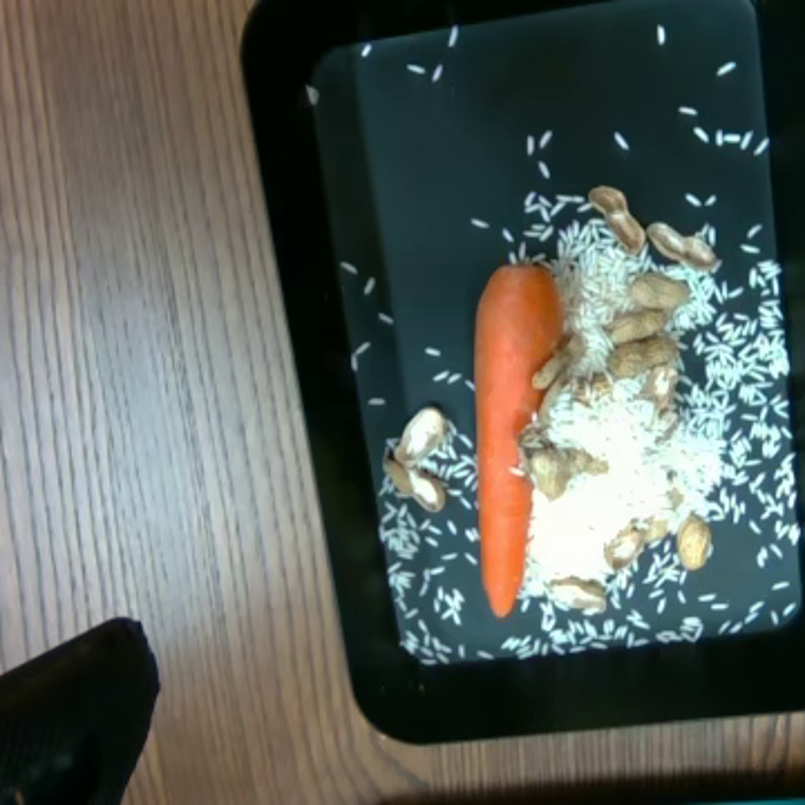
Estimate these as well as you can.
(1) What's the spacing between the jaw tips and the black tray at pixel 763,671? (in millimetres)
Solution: approx 233 mm
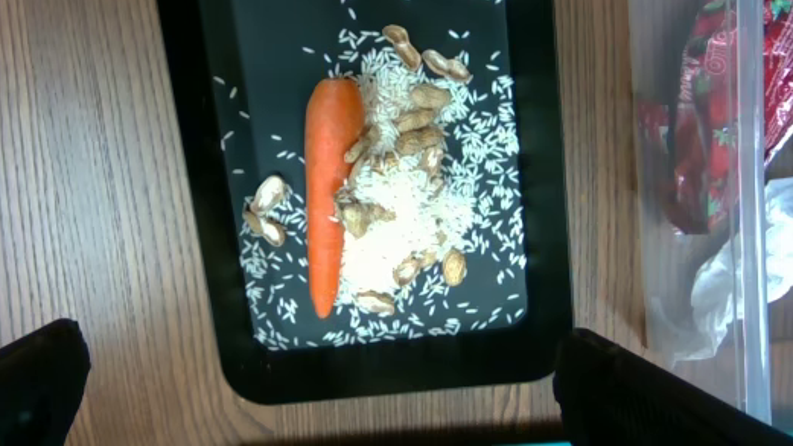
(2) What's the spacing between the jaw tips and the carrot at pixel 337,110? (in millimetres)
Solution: approx 173 mm
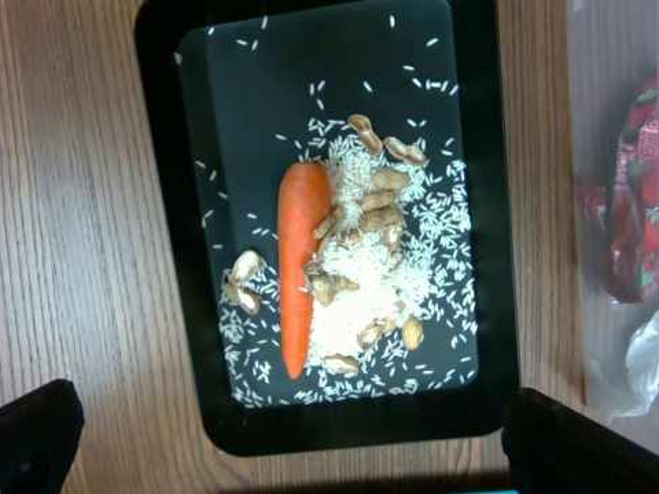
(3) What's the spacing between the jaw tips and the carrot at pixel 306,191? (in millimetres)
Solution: approx 173 mm
